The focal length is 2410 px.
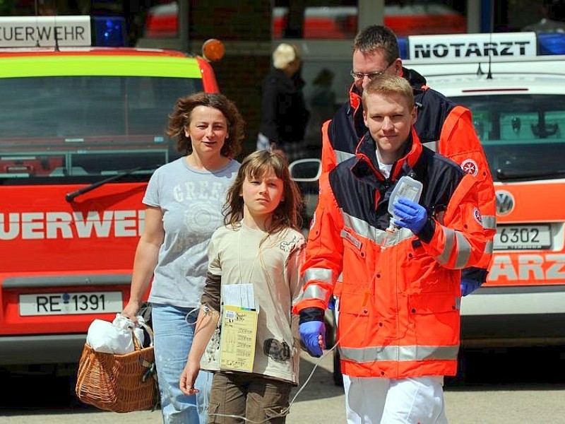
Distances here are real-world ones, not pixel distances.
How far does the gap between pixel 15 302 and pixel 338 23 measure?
52.8 ft

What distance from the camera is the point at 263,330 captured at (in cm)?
916

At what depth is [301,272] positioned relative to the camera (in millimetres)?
9078

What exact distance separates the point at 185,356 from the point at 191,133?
1.00m

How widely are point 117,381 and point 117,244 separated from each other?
308 centimetres

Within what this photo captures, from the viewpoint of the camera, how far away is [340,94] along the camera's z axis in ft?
94.3

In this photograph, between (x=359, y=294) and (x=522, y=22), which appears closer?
(x=359, y=294)

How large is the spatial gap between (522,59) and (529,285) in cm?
200

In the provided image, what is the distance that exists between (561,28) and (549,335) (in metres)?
13.1

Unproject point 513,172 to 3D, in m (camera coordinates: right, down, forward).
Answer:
(1.33, -0.23, 13.85)

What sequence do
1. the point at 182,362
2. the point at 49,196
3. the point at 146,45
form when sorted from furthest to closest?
the point at 146,45
the point at 49,196
the point at 182,362

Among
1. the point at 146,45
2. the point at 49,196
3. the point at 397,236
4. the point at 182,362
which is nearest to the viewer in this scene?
the point at 397,236

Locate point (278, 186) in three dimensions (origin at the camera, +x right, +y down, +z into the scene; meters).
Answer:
(-0.02, -0.10, 9.38)

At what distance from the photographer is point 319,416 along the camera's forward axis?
13.6m

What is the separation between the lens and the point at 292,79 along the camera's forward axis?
25.2m

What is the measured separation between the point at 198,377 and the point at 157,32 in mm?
18360

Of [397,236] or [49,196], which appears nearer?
[397,236]

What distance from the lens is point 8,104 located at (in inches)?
530

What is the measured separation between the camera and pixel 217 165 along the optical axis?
10.7 m

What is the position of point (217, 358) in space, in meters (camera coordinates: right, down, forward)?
(-0.25, 0.56, 9.23)

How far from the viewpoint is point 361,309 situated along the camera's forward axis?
8.52 m

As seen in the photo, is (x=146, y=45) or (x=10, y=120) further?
(x=146, y=45)

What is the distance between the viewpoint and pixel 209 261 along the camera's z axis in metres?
9.66
